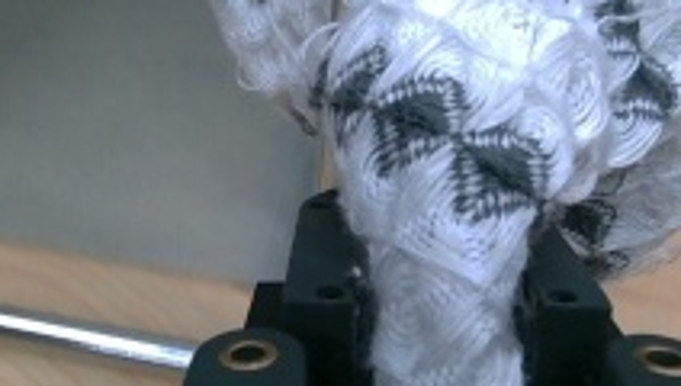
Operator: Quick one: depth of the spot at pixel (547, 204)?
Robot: 3.2 in.
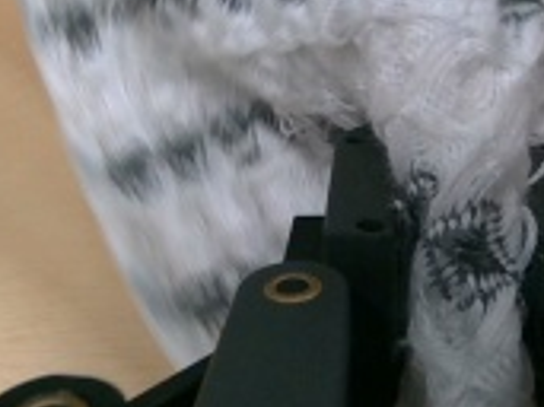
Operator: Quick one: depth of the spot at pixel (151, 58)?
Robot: 4.5 in.
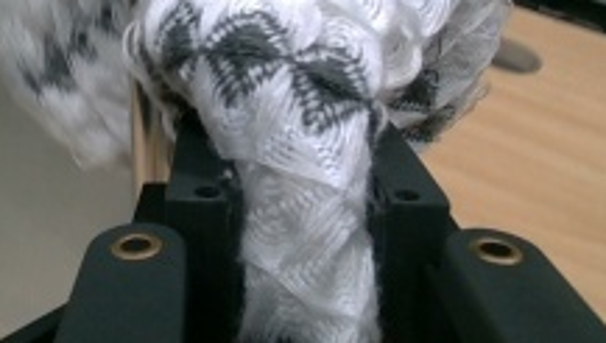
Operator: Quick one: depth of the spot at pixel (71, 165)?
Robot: 11.2 in.
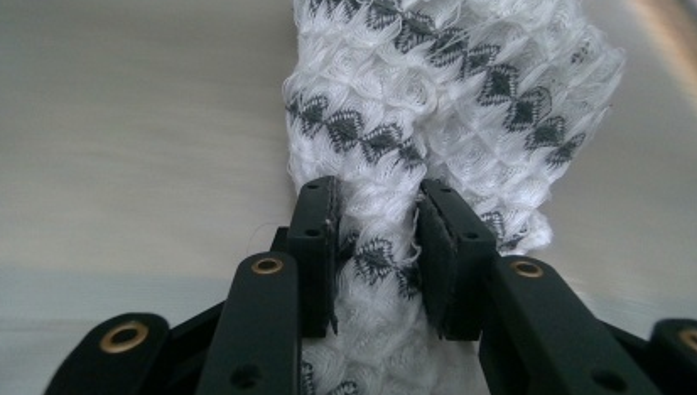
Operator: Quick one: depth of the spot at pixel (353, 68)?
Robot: 3.7 in.
